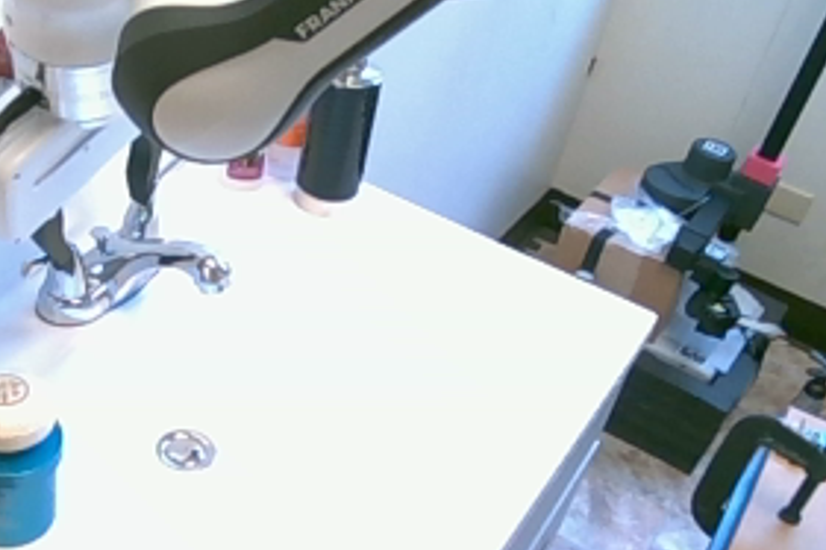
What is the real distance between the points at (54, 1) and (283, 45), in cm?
15.1
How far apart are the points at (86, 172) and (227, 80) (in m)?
0.23
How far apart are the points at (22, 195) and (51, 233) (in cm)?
7.5
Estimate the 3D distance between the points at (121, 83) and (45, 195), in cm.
18.0
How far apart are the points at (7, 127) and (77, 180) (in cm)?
8.6
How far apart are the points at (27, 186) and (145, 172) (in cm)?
15.2
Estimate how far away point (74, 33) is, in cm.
66.2
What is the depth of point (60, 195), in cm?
77.8
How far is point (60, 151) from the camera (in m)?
0.75
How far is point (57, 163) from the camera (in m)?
0.75
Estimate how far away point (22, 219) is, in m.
0.76
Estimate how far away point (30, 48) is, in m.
0.68
